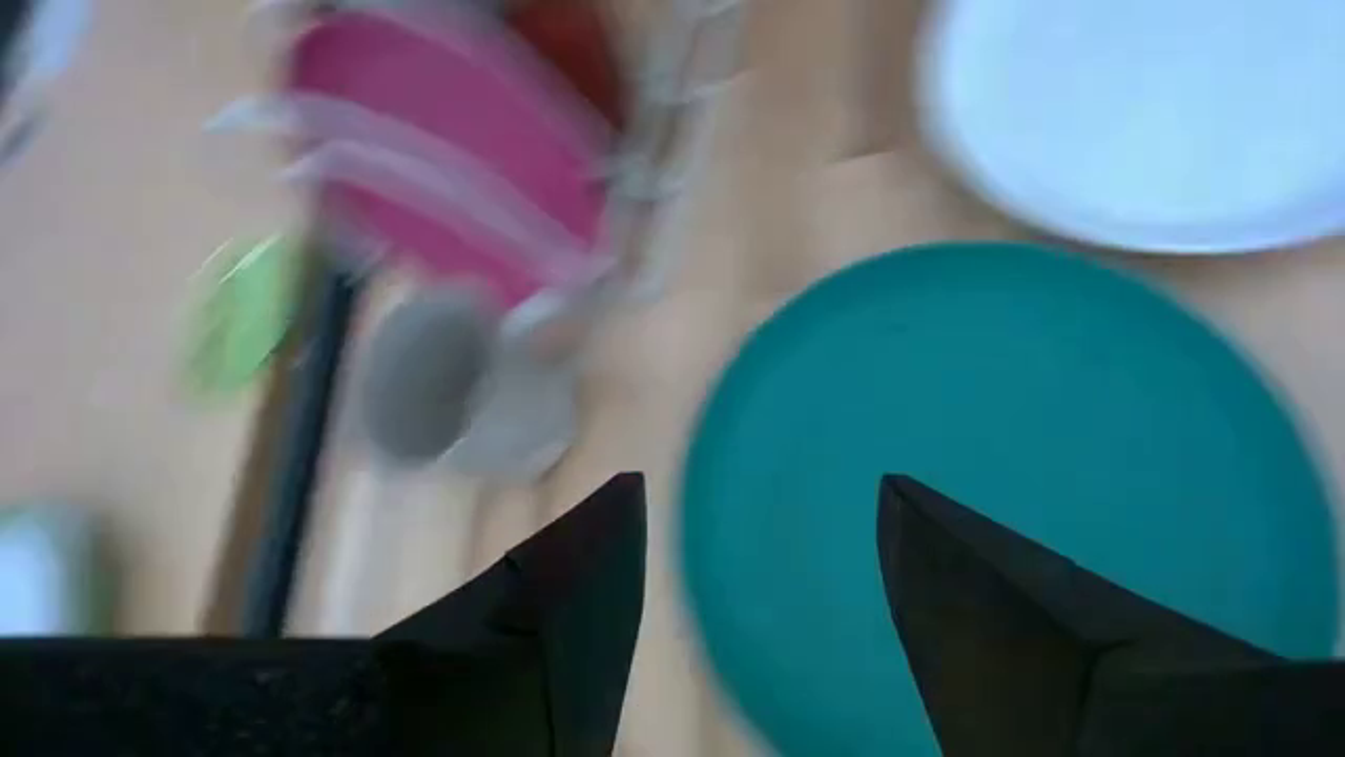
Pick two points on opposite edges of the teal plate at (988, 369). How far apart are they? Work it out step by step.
True span ~ 25.7 cm
Edge pixels: (685, 561), (1282, 410)
Apparent span = sqrt((1282 - 685)**2 + (561 - 410)**2) = 616 px
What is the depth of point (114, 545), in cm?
57.5
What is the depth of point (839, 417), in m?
0.344
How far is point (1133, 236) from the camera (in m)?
0.307
